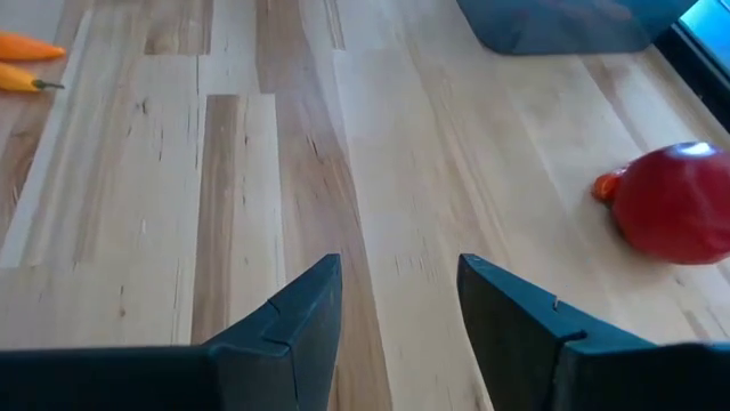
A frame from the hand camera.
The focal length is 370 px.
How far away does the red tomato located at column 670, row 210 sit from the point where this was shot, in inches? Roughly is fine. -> In this image, the depth of the red tomato located at column 670, row 210 is roughly 8 in.
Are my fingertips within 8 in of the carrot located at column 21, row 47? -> No.
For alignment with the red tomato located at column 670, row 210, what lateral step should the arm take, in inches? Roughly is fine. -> Taken left-right from the claw, the red tomato located at column 670, row 210 is located 6 in right.
